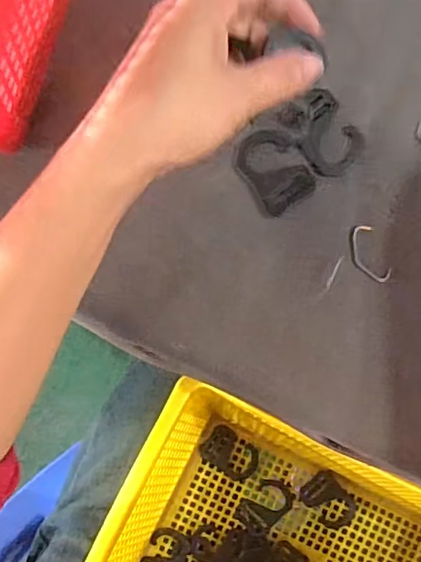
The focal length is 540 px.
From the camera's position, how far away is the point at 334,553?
16.96 inches

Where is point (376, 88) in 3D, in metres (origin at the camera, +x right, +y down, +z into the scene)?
(0.103, -0.113, 0.360)

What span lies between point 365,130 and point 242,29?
0.330ft

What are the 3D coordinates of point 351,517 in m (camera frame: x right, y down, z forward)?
(0.125, 0.210, 0.438)

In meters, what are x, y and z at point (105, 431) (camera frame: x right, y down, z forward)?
(-0.096, 0.140, 0.476)

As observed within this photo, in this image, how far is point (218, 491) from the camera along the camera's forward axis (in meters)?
0.450

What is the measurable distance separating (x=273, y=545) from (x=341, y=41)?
0.381 meters

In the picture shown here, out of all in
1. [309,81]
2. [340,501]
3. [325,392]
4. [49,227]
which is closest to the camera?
[49,227]

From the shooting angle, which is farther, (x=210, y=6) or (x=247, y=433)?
(x=247, y=433)

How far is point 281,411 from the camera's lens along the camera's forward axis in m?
0.338

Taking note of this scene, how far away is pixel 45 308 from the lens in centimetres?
26.5

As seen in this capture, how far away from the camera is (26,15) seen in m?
0.298

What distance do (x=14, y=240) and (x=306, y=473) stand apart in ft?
1.054

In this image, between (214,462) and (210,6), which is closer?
(210,6)

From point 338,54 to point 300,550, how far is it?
0.377 metres

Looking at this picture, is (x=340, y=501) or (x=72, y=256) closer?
(x=72, y=256)

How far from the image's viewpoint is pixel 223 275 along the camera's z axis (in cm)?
34.4

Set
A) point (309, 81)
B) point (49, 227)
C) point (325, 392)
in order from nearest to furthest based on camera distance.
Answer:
1. point (49, 227)
2. point (309, 81)
3. point (325, 392)

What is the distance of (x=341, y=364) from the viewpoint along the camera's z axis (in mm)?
336

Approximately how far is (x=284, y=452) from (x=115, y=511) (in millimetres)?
168

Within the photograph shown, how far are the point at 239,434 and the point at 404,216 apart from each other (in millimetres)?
228

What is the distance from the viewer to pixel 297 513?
0.441m

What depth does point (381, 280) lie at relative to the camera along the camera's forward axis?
13.48 inches
